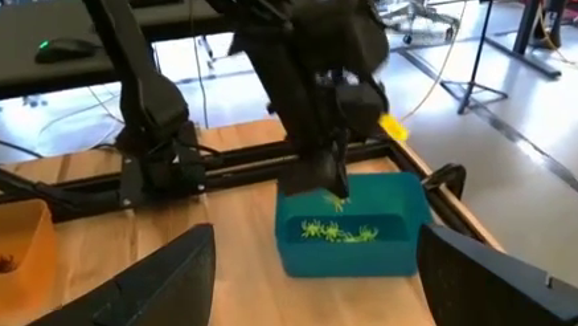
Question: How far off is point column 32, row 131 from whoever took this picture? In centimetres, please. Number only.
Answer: 246.4

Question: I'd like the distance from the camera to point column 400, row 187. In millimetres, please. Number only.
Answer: 577

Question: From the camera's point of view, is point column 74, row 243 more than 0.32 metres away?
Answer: Yep.

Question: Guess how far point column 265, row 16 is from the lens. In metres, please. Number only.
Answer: 0.375

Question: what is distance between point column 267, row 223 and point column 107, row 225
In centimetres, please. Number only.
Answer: 22.8

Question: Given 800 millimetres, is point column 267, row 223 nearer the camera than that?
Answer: Yep.

